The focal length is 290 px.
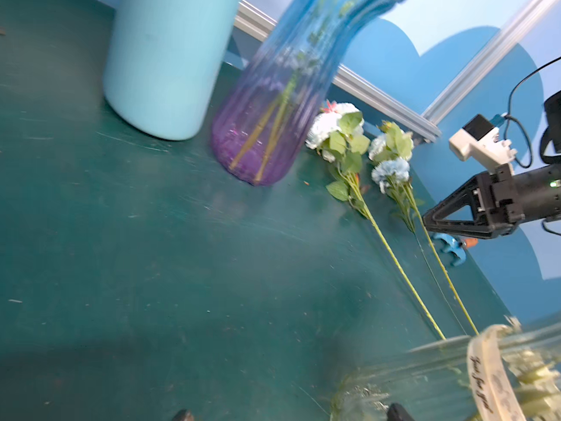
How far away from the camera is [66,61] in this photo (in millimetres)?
297

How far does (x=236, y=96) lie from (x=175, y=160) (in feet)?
0.28

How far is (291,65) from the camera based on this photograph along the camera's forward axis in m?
0.28

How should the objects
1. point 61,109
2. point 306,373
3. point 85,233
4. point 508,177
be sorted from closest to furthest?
1. point 85,233
2. point 306,373
3. point 61,109
4. point 508,177

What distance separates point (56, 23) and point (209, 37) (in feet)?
0.60

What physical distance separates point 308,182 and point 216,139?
14.6cm

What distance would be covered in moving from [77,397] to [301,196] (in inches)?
11.51

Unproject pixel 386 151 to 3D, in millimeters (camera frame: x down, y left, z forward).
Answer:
(-107, -215, 589)

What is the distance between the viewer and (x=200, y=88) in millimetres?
290

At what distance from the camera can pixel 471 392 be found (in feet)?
0.48

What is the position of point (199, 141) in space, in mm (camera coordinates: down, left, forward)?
(-69, 90, 335)

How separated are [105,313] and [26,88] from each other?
0.637ft

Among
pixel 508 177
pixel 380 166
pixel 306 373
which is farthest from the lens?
pixel 380 166

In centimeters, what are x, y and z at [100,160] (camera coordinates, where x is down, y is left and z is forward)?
(-3.7, 14.8, 24.9)

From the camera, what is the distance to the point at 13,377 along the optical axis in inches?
5.66

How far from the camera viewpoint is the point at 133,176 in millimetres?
258

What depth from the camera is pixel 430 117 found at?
2.512 ft

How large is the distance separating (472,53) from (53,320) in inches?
34.40

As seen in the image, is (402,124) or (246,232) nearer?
(246,232)

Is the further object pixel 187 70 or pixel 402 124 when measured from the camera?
pixel 402 124

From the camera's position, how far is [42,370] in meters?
0.15

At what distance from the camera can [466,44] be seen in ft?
2.19

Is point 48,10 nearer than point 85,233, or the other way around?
point 85,233
